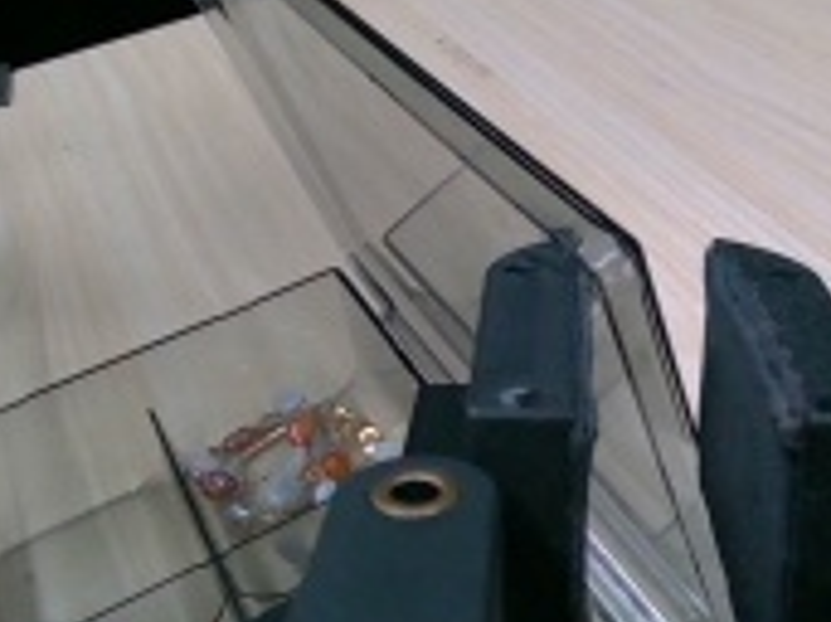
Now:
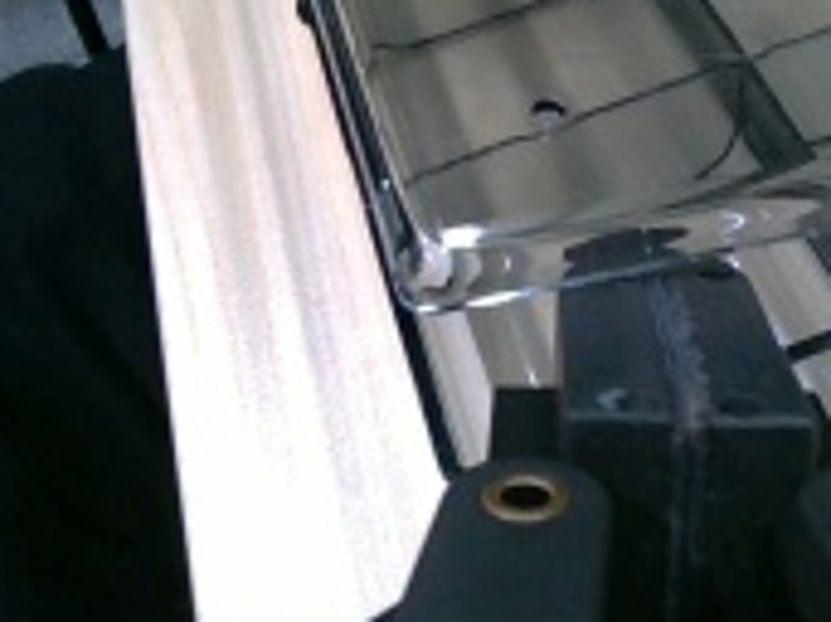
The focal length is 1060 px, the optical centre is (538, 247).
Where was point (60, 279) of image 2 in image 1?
out of view
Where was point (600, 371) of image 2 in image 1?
on the gripper
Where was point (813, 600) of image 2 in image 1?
on the gripper
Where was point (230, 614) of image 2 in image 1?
out of view
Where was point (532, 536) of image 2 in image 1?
on the gripper
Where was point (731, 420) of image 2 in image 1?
on the gripper
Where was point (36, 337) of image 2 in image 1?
out of view
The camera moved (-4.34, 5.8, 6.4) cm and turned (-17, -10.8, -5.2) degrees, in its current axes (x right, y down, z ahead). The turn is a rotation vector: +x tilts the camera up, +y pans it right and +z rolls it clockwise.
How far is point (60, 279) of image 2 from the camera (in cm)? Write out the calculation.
Match in image 1: out of view, so can't triangulate
Depth: about 28.1 cm
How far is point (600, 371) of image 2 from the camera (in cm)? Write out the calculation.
Match in image 1: it moves with the camera, so can't triangulate
Depth: about 8.2 cm
